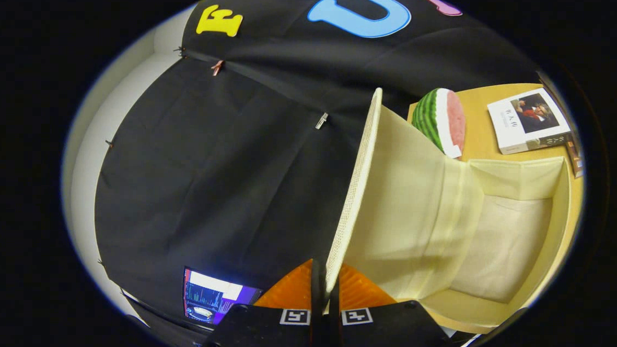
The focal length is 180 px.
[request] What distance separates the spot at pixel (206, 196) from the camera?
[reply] 81.3 cm
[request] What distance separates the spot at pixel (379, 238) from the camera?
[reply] 15.9 cm
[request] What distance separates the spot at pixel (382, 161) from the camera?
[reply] 17.2 cm
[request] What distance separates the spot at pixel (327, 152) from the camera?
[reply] 99.7 cm
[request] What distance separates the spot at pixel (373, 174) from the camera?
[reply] 16.5 cm
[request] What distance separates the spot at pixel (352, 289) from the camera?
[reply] 8.6 cm
